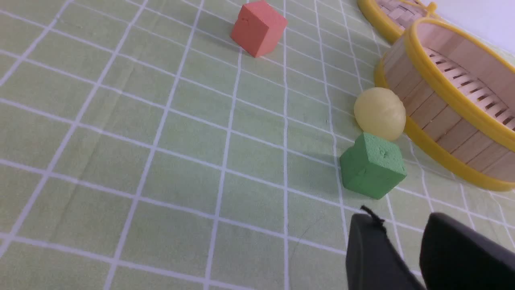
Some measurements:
**Question:** Turn this picture through a full turn: is the green cube at (x=371, y=160) then on the left or right of it?
**Answer:** right

**Question:** If this picture were projected onto a translucent screen, which side would the steamer basket at (x=451, y=90) be on for someone watching from behind it: right or left?
**Answer:** left

